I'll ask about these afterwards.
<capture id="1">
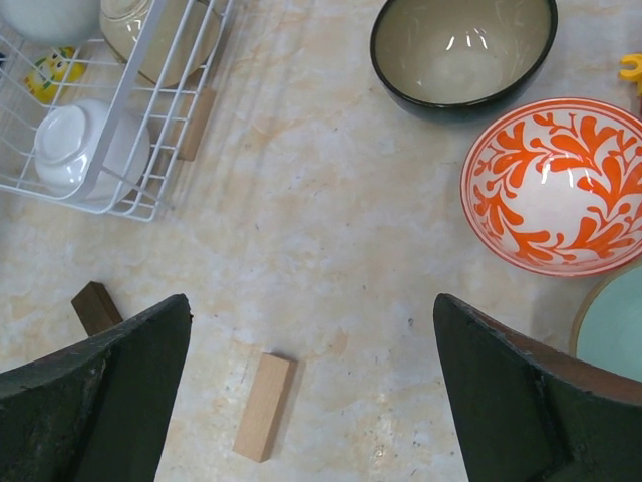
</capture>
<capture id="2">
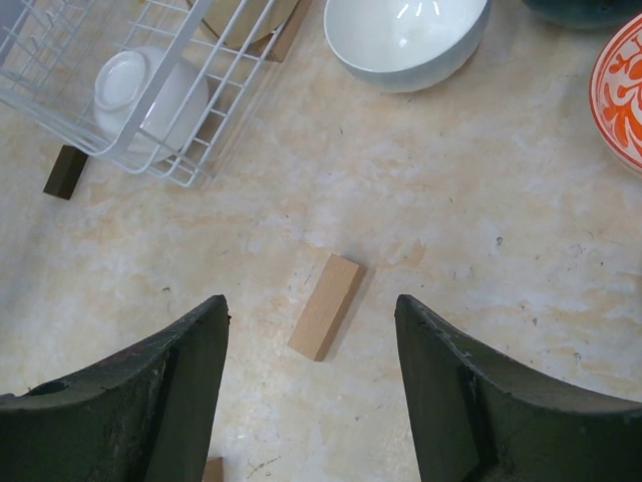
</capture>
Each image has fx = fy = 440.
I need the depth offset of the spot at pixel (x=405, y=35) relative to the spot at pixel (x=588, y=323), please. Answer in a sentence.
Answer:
Depth difference is 0.097 metres.
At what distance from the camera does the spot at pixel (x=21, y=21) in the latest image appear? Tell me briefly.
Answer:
Maybe 0.649 metres.
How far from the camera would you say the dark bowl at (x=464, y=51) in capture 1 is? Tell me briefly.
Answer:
Depth: 0.343 metres.
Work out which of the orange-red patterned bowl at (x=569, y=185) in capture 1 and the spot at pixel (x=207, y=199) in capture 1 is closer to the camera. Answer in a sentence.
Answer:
The orange-red patterned bowl at (x=569, y=185) in capture 1 is the nearer one.
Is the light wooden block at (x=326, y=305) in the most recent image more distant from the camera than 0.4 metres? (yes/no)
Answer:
no
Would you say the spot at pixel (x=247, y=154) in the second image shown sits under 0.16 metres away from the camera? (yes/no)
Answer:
no
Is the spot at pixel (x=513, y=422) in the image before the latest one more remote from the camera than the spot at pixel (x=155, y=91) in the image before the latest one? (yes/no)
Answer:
no
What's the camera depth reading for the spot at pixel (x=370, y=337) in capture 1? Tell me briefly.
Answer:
Roughly 0.326 metres.
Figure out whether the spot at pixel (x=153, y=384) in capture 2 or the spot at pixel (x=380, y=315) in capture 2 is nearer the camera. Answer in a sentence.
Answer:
The spot at pixel (x=153, y=384) in capture 2 sits closer.
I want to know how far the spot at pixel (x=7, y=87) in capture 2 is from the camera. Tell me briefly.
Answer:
Around 0.604 metres.
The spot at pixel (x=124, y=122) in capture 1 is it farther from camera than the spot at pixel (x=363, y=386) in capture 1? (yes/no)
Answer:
yes
